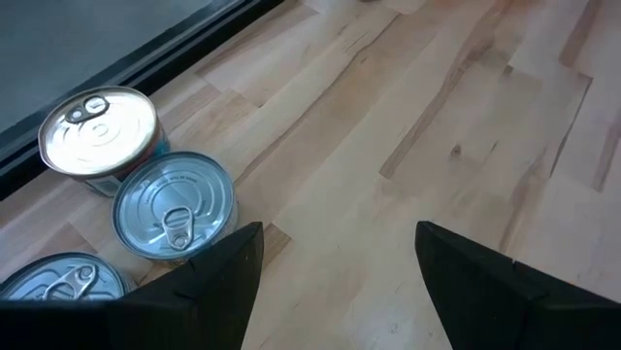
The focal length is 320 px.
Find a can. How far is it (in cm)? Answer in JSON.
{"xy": [102, 134], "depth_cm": 24.0}
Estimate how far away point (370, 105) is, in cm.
32.3
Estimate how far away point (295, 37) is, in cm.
36.8
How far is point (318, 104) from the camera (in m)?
0.32
